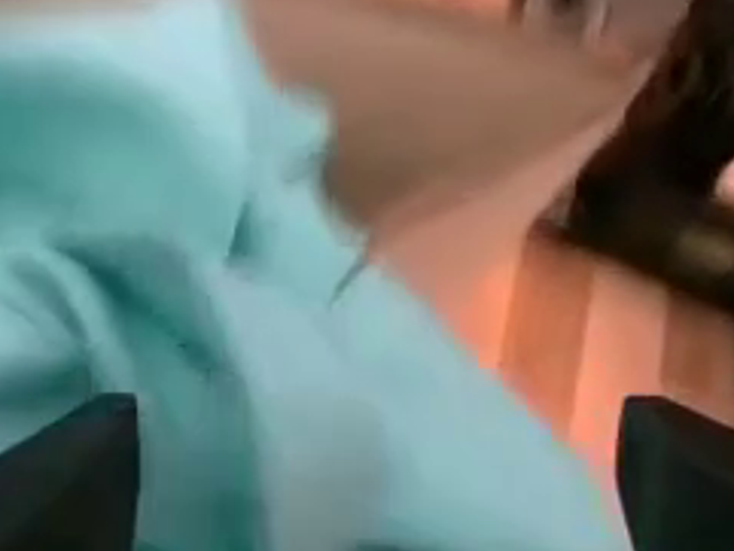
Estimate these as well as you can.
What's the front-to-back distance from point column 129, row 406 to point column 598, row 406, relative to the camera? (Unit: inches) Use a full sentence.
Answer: The camera's distance to point column 598, row 406 is greater than its distance to point column 129, row 406 by 15.8 inches.
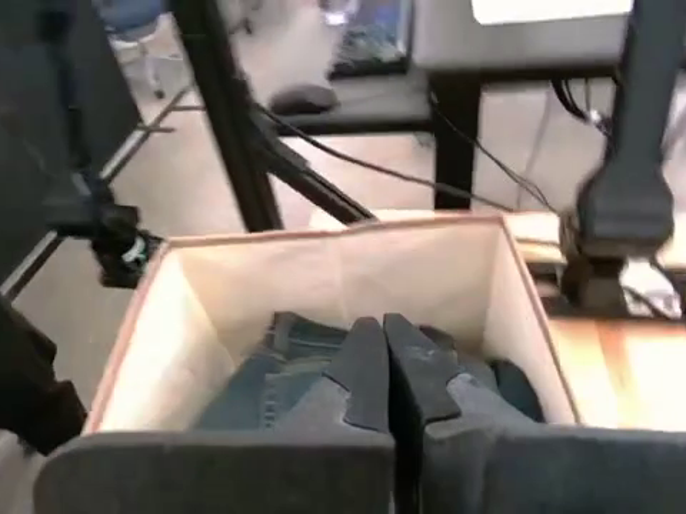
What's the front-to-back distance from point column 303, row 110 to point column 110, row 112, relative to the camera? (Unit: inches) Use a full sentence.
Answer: The camera's distance to point column 110, row 112 is greater than its distance to point column 303, row 110 by 64.8 inches.
